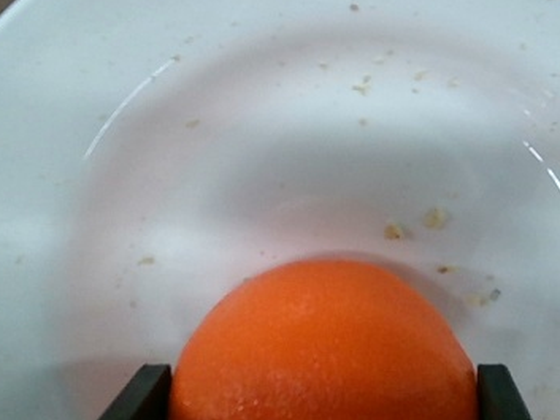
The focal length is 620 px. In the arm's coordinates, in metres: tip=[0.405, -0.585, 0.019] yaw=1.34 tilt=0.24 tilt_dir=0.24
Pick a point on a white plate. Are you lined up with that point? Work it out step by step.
White plate: pixel (329, 38)
Spot straight below the gripper: (325, 386)
Gap right in the picture ≈ 0.005 m
Gap up in the picture ≈ 0.089 m
Picture right, in the arm's axes = (cos(yaw), sin(yaw)) = (cos(1.34), sin(1.34)) = (0.229, 0.973)
Picture up, in the arm's axes = (-sin(yaw), cos(yaw)) = (-0.973, 0.229)
Move = gap right × picture right + gap up × picture up = 0.005 × (0.229, 0.973) + 0.089 × (-0.973, 0.229) = (-0.085, 0.025) m
New position = tip + move = (0.405, -0.585) + (-0.085, 0.025) = (0.320, -0.560) m
Length of the move = √((-0.085)² + 0.025²) = 0.089 m
Lined up (within 0.02 m)? 0.089 ≥ 0.02, so no
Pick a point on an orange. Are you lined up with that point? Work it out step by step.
Orange: pixel (319, 378)
Spot straight below the gripper: (325, 386)
Gap right in the picture ≈ -0.003 m
Gap up in the picture ≈ 0.024 m
Picture right, in the arm's axes = (cos(yaw), sin(yaw)) = (cos(1.34), sin(1.34)) = (0.229, 0.973)
Picture up, in the arm's axes = (-sin(yaw), cos(yaw)) = (-0.973, 0.229)
Move = gap right × picture right + gap up × picture up = -0.003 × (0.229, 0.973) + 0.024 × (-0.973, 0.229) = (-0.024, 0.003) m
New position = tip + move = (0.405, -0.585) + (-0.024, 0.003) = (0.381, -0.582) m
Length of the move = √((-0.024)² + 0.003²) = 0.024 m
Lined up (within 0.02 m)? 0.024 ≥ 0.02, so no
